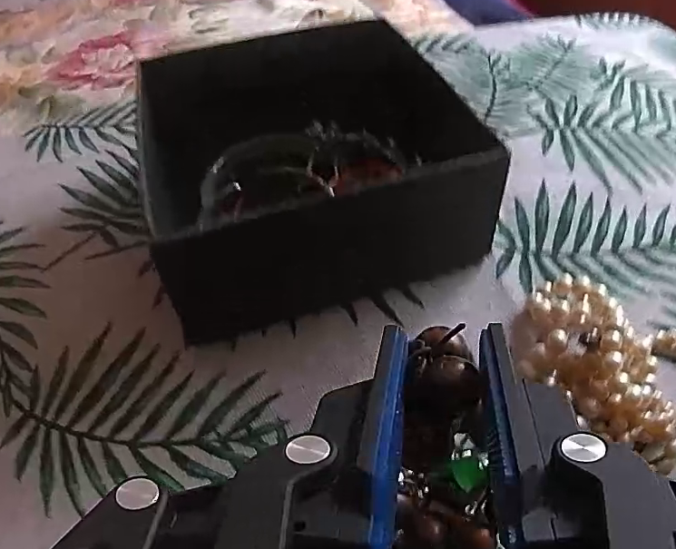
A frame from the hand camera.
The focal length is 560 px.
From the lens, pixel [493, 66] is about 0.337 meters away.
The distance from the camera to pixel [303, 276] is 0.194 meters.
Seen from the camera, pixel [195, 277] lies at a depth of 0.177 meters.
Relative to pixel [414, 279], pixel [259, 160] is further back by 0.043 meters.
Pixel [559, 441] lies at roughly 0.078 meters from the camera.
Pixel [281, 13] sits 1.070 meters from the camera.
